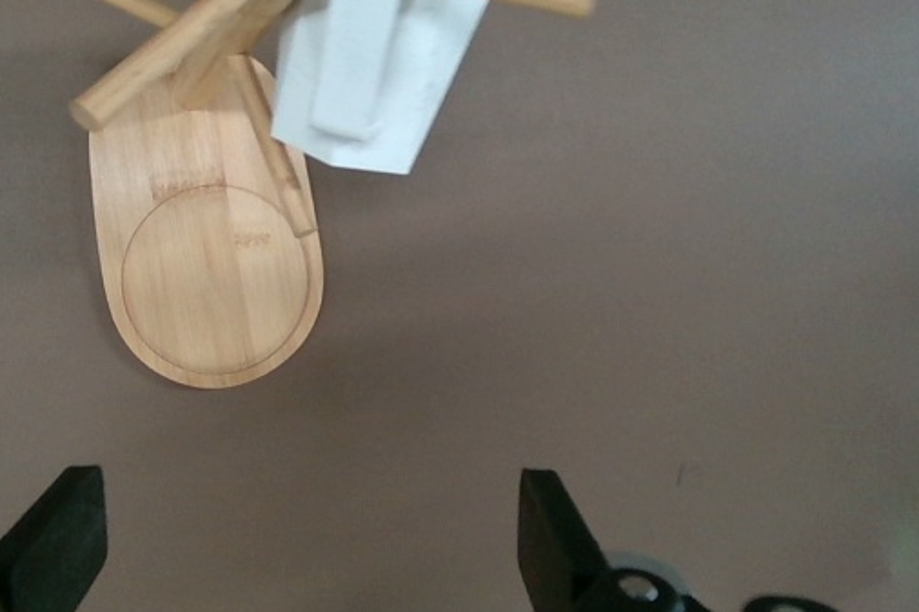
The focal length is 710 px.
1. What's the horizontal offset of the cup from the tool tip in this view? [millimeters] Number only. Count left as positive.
-21
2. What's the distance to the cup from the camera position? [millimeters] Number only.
222
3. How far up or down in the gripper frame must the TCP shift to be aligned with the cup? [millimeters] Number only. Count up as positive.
+121
